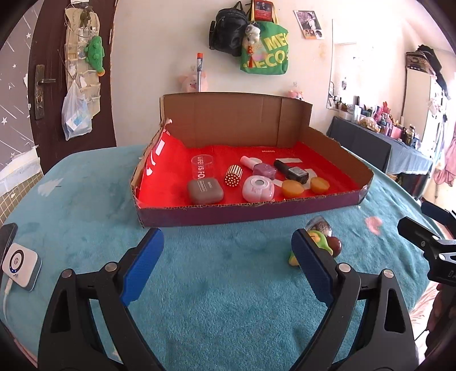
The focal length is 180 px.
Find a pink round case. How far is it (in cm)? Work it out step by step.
Position in the image: (258, 188)
Edges: (242, 189), (274, 189)
Size in the image = 274 − 242 = 32 px
Actual size ≈ 4.6 cm
Depth = focal length × actual size / size in the image = 180 × 4.6 / 32 = 25.9 cm
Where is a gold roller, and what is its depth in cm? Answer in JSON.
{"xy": [234, 175], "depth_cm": 27.1}
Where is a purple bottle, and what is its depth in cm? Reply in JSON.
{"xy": [264, 168], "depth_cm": 30.1}
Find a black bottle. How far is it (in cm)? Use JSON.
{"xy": [292, 170], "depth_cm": 30.1}
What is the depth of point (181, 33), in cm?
86.3
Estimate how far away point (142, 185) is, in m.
0.203
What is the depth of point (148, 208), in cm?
17.3
